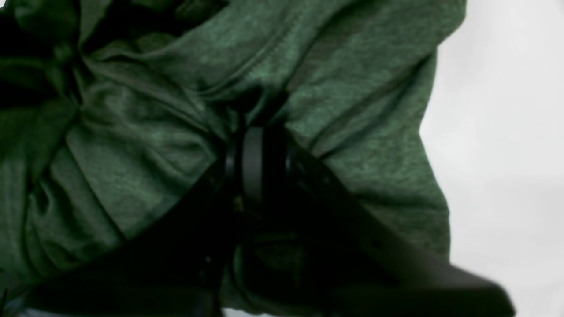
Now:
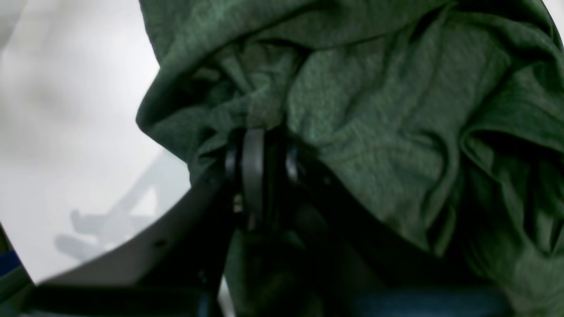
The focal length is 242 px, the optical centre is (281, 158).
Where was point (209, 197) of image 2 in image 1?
on the gripper
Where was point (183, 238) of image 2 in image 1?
on the gripper
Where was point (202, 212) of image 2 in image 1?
on the gripper
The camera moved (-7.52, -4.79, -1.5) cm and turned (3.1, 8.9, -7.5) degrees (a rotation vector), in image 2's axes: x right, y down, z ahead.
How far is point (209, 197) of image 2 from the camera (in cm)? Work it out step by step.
In image 1: it moves with the camera, so can't triangulate
Depth ≈ 7.4 cm
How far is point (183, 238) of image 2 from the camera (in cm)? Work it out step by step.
In image 1: it moves with the camera, so can't triangulate
Depth ≈ 5.8 cm
